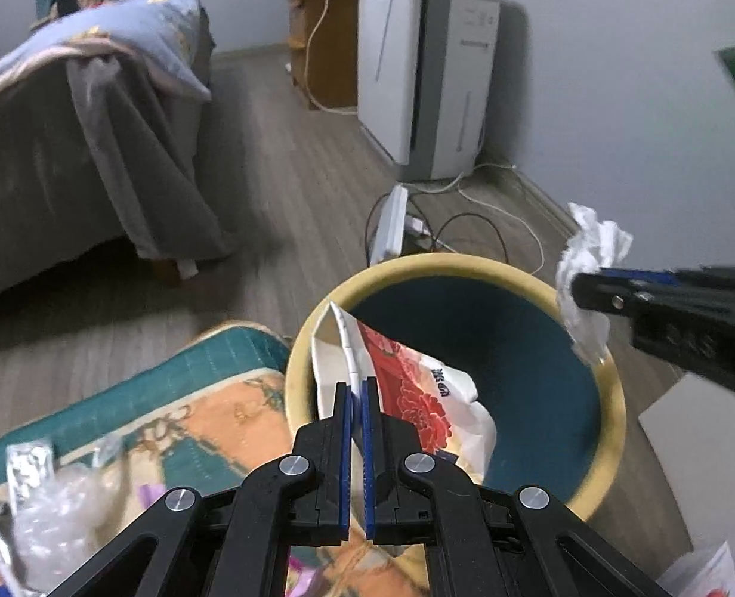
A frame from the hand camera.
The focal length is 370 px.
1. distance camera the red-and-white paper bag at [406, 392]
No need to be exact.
~0.15 metres
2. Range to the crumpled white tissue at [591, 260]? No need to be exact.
~0.17 metres
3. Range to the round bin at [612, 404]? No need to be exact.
~0.23 metres
